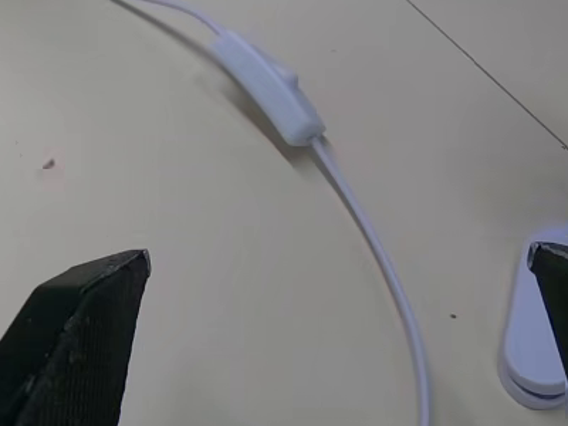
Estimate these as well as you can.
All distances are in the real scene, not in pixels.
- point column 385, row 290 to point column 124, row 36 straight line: 18.1cm
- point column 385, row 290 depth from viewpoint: 22.1cm
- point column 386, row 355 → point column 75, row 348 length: 15.2cm
